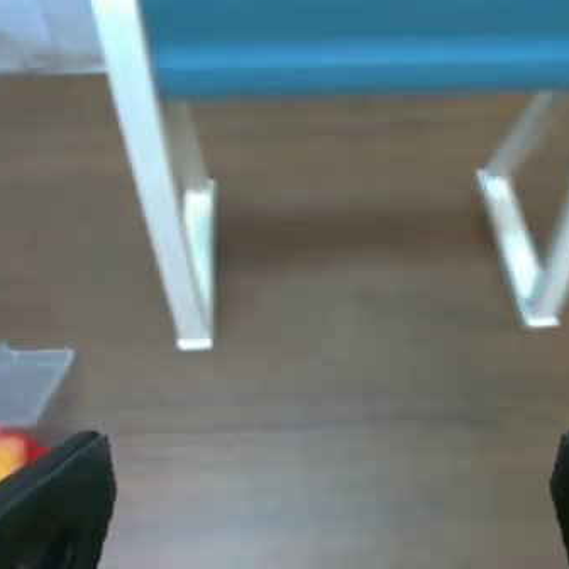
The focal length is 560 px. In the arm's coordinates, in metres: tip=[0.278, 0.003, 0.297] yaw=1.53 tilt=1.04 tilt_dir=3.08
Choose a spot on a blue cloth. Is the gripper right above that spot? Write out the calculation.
Blue cloth: pixel (270, 27)
Spot straight below the gripper: (314, 557)
Gap right in the image: about -0.034 m
Gap up in the image: about 0.220 m
Image right, in the arm's axes = (cos(yaw), sin(yaw)) = (cos(1.53), sin(1.53)) = (0.041, 0.999)
Image up, in the arm's axes = (-sin(yaw), cos(yaw)) = (-0.999, 0.041)
Move = gap right * image right + gap up * image up = -0.034 * (0.041, 0.999) + 0.220 * (-0.999, 0.041) = (-0.221, -0.025) m
New position = tip + move = (0.278, 0.003) + (-0.221, -0.025) = (0.057, -0.022) m
Length of the move = sqrt((-0.221)^2 + (-0.025)^2) = 0.222 m
Lined up (within 0.02 m)? 0.222 >= 0.02, so no
